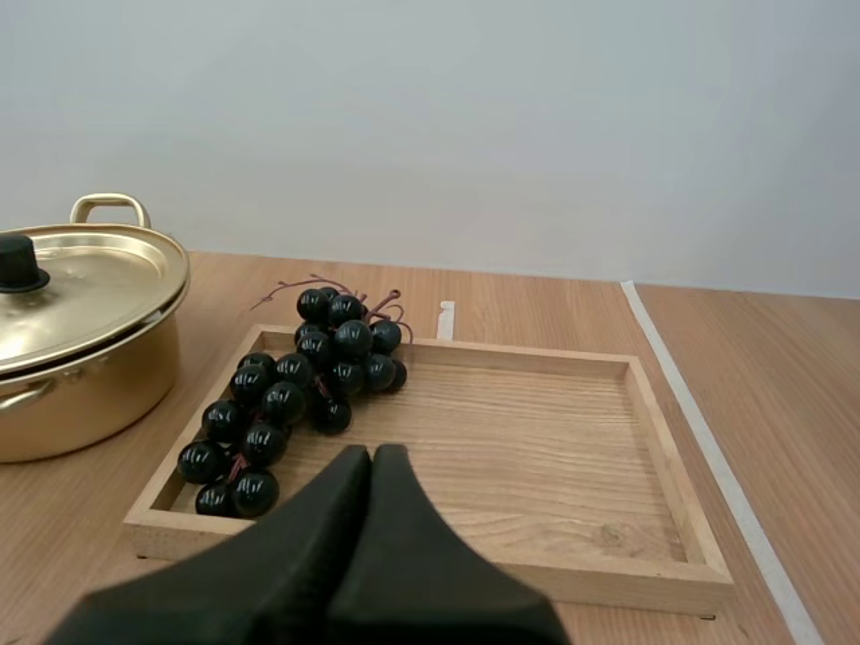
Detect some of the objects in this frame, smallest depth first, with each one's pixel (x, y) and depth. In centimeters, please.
gold pot with lid: [89, 340], 24.5 cm
wooden tray: [565, 470], 28.0 cm
black grape bunch: [344, 348], 28.5 cm

